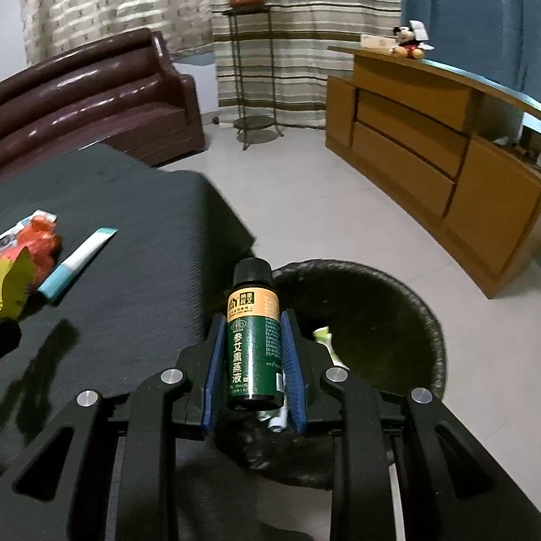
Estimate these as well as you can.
In the picture, would the green bottle be moved right or left to get to the black trash bin at 409,311? Format: JSON
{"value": "right"}

Would the green bottle be narrow enough to fit between fingers spread 4 centimetres apart? Format: JSON
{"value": true}

Which is it for the green bottle to reach the black trash bin at 409,311: farther from the camera, or closer to it? Format: JSON
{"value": "farther"}

